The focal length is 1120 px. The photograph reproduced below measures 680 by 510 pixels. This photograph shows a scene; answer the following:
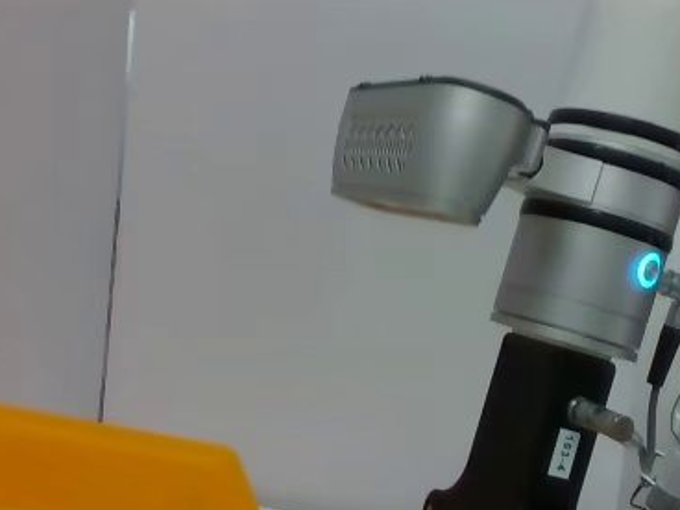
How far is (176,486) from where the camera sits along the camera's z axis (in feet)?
1.786

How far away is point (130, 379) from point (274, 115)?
9.15 inches

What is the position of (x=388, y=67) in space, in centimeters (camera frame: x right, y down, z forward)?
(3.5, -13.3, 80.9)

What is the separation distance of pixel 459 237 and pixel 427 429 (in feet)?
0.469

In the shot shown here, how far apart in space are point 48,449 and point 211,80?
1.185 feet

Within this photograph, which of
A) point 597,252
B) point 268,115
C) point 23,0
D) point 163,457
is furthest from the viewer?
point 268,115

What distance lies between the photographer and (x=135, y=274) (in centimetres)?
86.6

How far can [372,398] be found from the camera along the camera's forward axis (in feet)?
2.710

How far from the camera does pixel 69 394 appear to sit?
2.743 ft

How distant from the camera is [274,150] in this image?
83.3cm

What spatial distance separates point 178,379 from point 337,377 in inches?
4.94

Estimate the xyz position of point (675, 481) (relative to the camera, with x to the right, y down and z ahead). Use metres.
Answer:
(0.565, 0.382, 1.878)

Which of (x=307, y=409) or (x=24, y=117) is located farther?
(x=307, y=409)

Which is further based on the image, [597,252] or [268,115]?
[268,115]

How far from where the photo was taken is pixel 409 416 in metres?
0.820

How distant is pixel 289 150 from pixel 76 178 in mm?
153

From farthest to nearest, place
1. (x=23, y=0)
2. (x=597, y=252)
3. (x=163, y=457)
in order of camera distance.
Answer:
1. (x=23, y=0)
2. (x=163, y=457)
3. (x=597, y=252)

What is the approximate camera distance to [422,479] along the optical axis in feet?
2.692

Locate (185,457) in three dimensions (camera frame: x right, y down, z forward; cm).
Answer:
(-7.5, 9.8, 54.3)

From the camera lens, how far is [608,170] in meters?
0.436

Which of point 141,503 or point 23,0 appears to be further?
point 23,0

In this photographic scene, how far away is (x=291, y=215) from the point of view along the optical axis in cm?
83.3

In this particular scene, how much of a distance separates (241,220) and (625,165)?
0.446 metres
